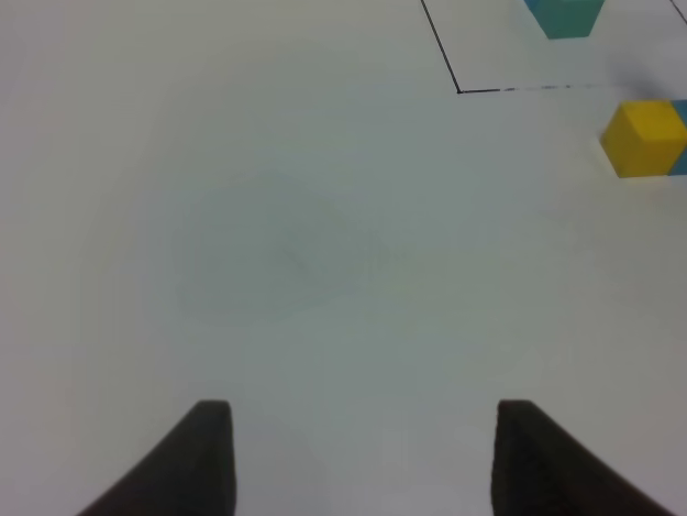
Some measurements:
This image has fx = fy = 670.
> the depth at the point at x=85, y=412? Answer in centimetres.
The point at x=85, y=412 has a depth from the camera of 32.0 centimeters.
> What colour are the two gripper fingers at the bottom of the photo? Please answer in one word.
Black
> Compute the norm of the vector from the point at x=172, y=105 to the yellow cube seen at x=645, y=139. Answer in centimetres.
A straight line from the point at x=172, y=105 to the yellow cube seen at x=645, y=139 would be 30.4 centimeters long.
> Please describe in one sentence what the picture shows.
The picture shows a mostly empty pale surface with a few coloured blocks and thin dark lines towards the upper right, and two gripper fingers at the bottom edge.
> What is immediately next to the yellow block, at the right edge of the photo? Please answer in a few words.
A blue block
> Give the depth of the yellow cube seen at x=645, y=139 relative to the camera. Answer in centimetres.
Looking through the camera, the yellow cube seen at x=645, y=139 is about 40.7 centimeters away.
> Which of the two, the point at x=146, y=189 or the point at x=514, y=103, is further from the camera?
Checking the point at x=146, y=189 against the point at x=514, y=103, the farther from the camera turns out to be the point at x=514, y=103.
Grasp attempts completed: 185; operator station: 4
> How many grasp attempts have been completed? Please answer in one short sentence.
A total of 185 grasp attempts have been completed.
